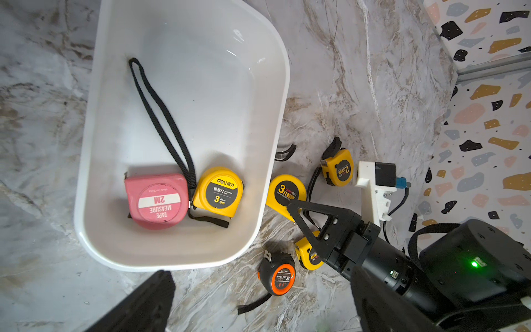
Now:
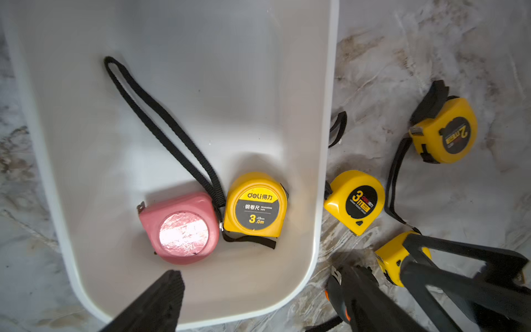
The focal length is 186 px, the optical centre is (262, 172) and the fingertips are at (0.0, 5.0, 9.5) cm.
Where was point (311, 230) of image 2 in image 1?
[256, 216]
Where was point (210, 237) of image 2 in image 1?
[181, 209]
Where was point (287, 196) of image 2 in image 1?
[243, 188]
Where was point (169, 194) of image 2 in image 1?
[150, 170]
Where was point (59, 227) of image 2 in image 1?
[83, 172]
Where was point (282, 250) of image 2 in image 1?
[232, 229]
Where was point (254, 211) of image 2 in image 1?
[219, 193]
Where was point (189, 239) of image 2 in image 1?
[163, 208]
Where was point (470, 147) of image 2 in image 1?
[350, 179]
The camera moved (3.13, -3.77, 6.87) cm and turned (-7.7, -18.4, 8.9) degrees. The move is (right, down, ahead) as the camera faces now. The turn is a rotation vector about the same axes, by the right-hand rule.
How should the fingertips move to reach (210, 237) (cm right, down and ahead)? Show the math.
Same point in image 1: (181, 209)
Lens distortion: small
With the camera's turn undone = (181, 209) rotated by (7.7, 18.4, -8.9) degrees = (250, 188)
Parallax in y = 188 - 237 = -49 px
Pixels from centre = 188 - 172 = 16 px
Depth = (focal length * move down - pixels from centre * move ahead) / parallax = (186 * (-3.77) - 16 * 6.87) / (-49) = (-701.22 - 109.92) / (-49) = -811.14 / (-49) = 16.6 cm
Right of the camera: about -4.6 cm
Down from the camera: about 5.4 cm
Offset = (right, down, depth) - fingertips = (-4.6, 5.4, 16.6) - (0.0, 5.0, 9.5) = (-4.6, 0.4, 7.1) cm
Would the fingertips close on that exact spot? no
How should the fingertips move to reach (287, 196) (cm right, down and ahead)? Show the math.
Same point in image 1: (243, 188)
Lens distortion: small
With the camera's turn undone = (243, 188) rotated by (7.7, 18.4, -8.9) degrees = (304, 161)
Parallax in y = 161 - 196 = -35 px
Pixels from centre = 161 - 172 = -11 px
Depth = (focal length * move down - pixels from centre * move ahead) / parallax = (186 * (-3.77) - (-11) * 6.87) / (-35) = (-701.22 - (-75.57)) / (-35) = -625.65 / (-35) = 17.9 cm
Right of the camera: about 2.4 cm
Down from the camera: about 2.1 cm
Offset = (right, down, depth) - fingertips = (2.4, 2.1, 17.9) - (0.0, 5.0, 9.5) = (2.4, -2.9, 8.4) cm
Would the fingertips close on that exact spot? no
